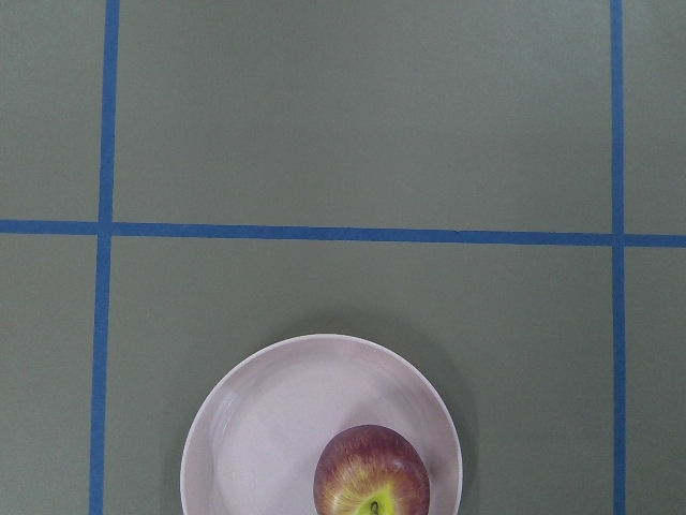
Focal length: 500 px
The spot at pixel (36, 305) is less than 16 cm from camera, true?
No.
How far off is the spot at pixel (17, 64) from whoever took this picture?
About 37.3 cm.
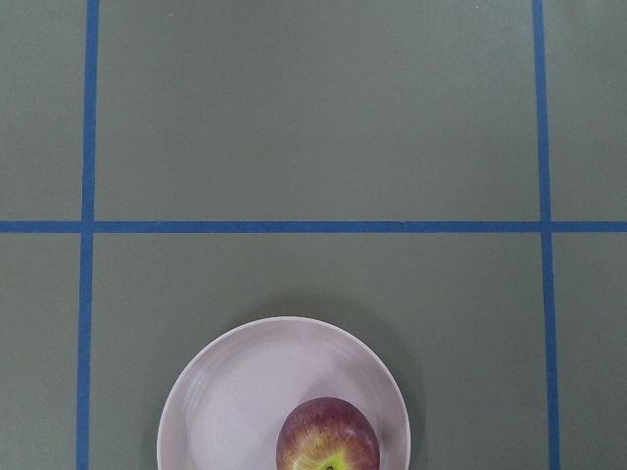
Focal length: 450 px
The spot at pixel (171, 23) is less than 30 cm from camera, true?
No.
How far off is the spot at pixel (220, 227) from whoever took this picture?
About 39.2 cm.
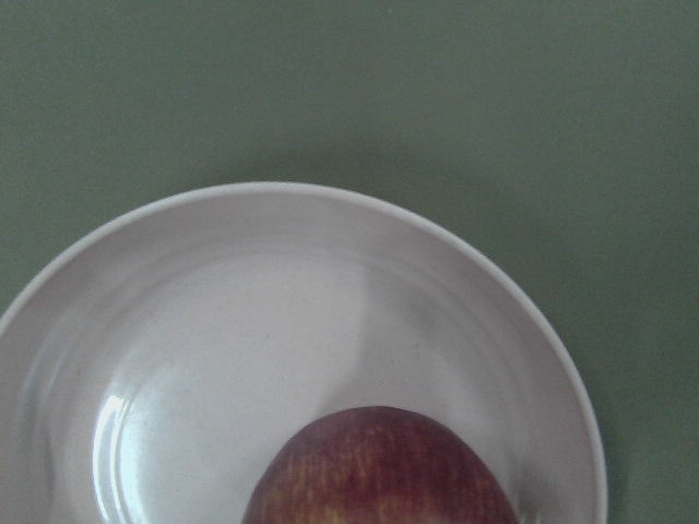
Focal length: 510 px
The spot at pixel (541, 91) is less than 40 cm from camera, true?
Yes.
How far off is the spot at pixel (309, 143) from whoever took this picture?
About 16.8 cm.
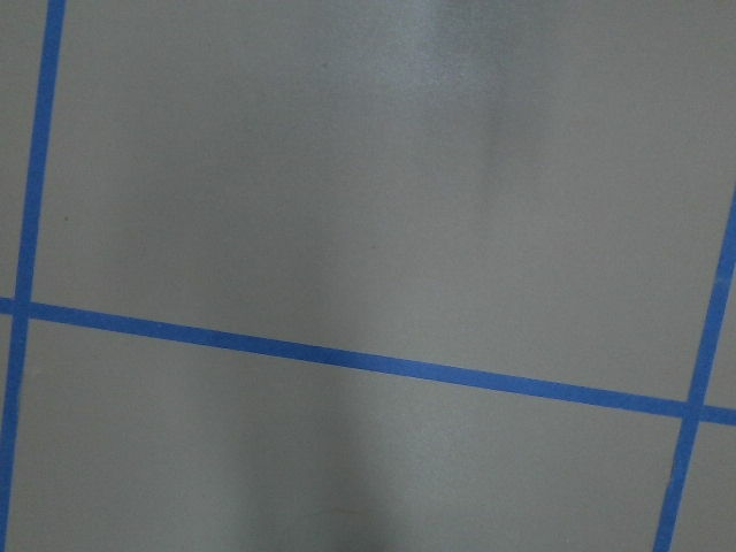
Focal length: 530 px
The spot at pixel (183, 213) is less than 69 cm from camera, true?
Yes.
How far off is the spot at pixel (549, 508) from whoever took this picture?
About 32.1 cm.
